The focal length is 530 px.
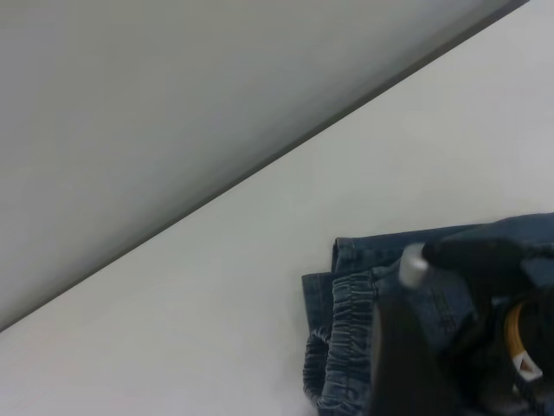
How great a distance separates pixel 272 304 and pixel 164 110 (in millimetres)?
219

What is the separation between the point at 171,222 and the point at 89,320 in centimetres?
15.0

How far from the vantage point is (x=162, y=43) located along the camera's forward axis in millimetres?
443

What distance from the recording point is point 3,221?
0.498 meters

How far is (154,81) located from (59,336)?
0.976 ft

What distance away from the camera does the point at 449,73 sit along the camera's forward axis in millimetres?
601

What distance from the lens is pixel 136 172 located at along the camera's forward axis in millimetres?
551

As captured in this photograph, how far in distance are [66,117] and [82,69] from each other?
4.8cm

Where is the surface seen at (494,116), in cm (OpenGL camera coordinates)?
(22.1, 10.2, -56.0)

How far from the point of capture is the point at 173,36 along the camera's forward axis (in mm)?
444

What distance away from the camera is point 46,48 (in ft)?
1.279

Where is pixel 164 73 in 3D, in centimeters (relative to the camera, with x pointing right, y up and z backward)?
(-10.4, 12.3, -46.8)

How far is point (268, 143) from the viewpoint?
2.132ft

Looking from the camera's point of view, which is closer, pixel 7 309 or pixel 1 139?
pixel 1 139

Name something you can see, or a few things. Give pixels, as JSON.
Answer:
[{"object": "ruched waistband", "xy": [346, 346]}]

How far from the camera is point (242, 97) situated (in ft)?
1.812

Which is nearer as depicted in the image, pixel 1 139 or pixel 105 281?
pixel 1 139
